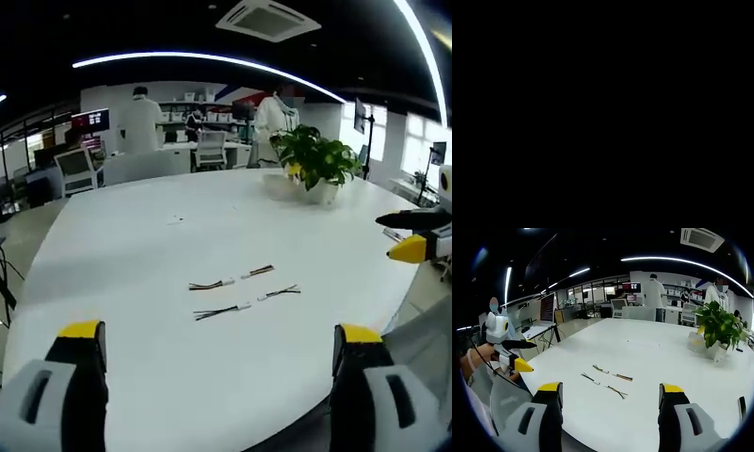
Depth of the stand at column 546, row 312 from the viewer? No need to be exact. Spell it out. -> sixty-eight centimetres
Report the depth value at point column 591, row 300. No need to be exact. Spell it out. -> five hundred fifty-two centimetres
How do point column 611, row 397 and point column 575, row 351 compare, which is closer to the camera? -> point column 611, row 397
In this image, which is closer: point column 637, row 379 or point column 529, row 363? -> point column 637, row 379
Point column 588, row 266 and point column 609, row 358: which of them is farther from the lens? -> point column 588, row 266
